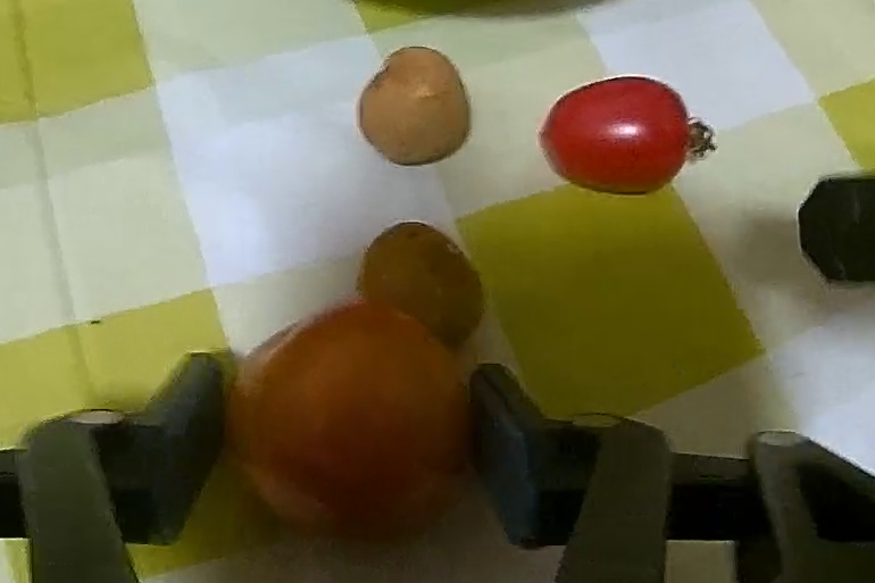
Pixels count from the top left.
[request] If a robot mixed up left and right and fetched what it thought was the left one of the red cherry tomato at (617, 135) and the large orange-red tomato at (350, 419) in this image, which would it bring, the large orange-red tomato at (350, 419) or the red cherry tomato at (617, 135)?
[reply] the red cherry tomato
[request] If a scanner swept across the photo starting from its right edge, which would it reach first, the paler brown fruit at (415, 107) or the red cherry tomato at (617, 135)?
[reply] the red cherry tomato
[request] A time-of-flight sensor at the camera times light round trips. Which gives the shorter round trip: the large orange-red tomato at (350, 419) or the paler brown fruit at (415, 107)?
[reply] the large orange-red tomato
